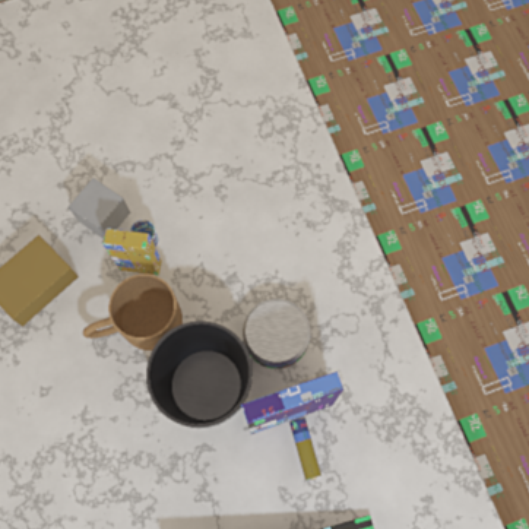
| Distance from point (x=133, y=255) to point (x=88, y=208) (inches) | 4.1 |
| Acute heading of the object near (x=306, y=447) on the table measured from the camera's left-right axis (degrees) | 75 |
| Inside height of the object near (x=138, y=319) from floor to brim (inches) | 2.6 |
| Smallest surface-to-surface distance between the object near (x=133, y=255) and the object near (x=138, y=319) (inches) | 0.8 |
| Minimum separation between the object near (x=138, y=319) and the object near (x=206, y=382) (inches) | 0.5 |
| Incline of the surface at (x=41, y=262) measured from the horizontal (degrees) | 0 |
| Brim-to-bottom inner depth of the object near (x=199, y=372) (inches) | 3.6 |
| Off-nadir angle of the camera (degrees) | 18 |
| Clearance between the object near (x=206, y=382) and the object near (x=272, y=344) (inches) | 0.5 |
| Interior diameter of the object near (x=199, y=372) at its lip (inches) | 4.5 |
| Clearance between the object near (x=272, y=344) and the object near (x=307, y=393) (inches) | 1.7 |
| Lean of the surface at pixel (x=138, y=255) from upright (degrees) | 1 |
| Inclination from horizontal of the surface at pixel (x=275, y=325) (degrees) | 0 |
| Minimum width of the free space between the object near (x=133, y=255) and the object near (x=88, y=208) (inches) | 1.2 |
